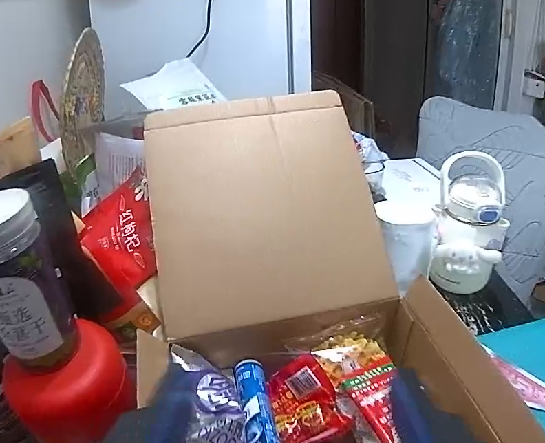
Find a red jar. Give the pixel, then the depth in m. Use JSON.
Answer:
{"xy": [62, 389], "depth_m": 0.244}

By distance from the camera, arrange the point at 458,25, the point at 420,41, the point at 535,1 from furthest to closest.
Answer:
the point at 420,41 > the point at 458,25 > the point at 535,1

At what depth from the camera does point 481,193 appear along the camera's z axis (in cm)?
49.1

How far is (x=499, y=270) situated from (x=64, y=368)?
2.175 feet

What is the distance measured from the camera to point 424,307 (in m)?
0.368

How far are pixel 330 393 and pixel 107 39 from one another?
2.879 ft

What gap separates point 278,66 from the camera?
3.107 ft

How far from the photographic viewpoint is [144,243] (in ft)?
1.573

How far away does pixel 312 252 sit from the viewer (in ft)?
1.334

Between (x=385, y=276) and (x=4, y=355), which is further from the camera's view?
(x=385, y=276)

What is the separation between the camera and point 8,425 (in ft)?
0.966

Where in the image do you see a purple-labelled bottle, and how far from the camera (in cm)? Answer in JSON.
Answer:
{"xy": [14, 278], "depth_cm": 21.6}

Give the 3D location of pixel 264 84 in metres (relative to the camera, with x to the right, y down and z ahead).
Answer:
(-0.020, -0.324, 0.961)

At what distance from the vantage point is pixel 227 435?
28.8 cm

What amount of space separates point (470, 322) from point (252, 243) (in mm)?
316

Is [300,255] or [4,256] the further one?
[300,255]

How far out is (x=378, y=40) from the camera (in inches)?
133.53

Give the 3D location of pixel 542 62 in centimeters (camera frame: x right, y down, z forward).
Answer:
(126.8, -79.2, 161.5)

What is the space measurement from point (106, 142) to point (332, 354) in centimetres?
38.7
